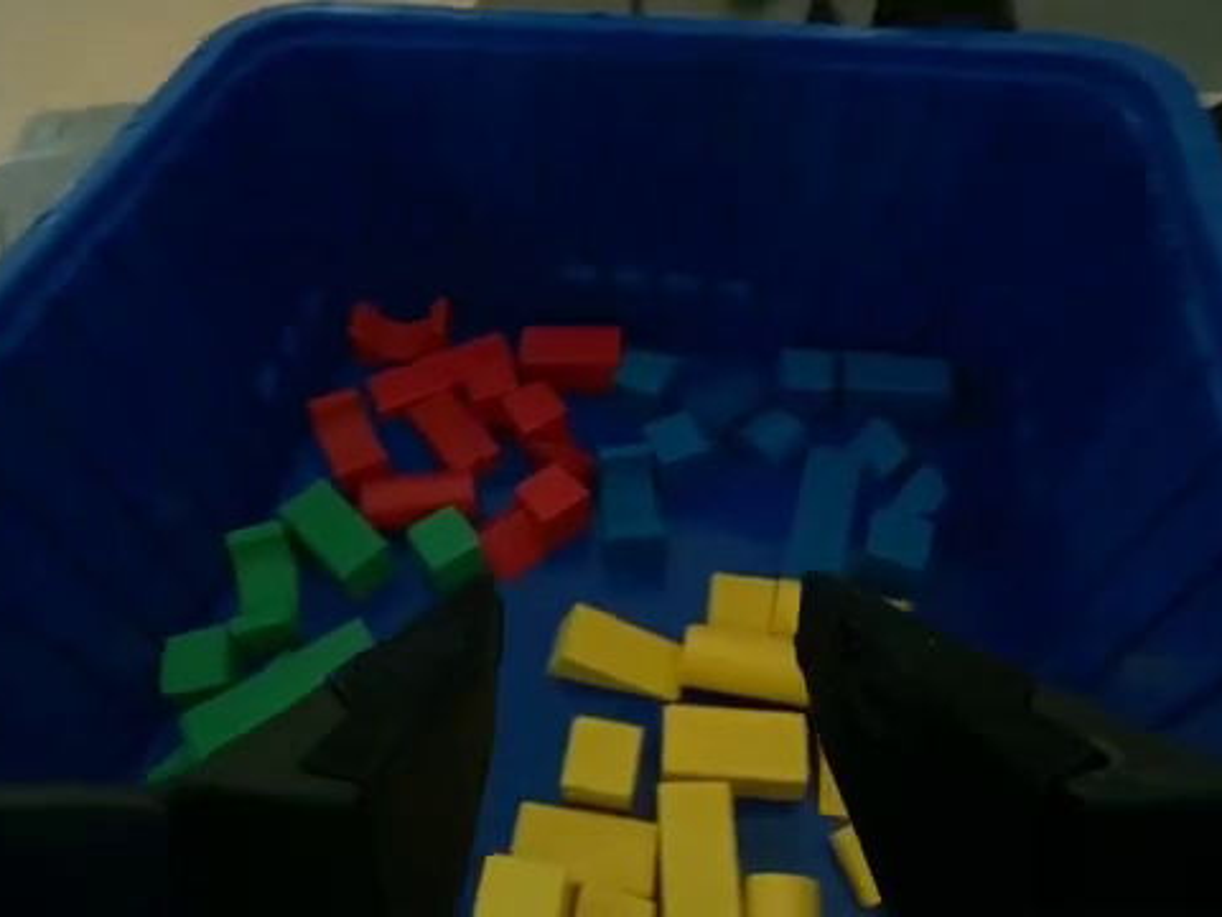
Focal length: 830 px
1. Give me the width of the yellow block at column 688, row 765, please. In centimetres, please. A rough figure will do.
The yellow block at column 688, row 765: about 3 centimetres.
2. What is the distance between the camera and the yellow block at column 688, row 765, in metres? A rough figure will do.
I'd estimate 0.35 metres.
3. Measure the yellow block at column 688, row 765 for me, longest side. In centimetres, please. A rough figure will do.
close to 6 centimetres
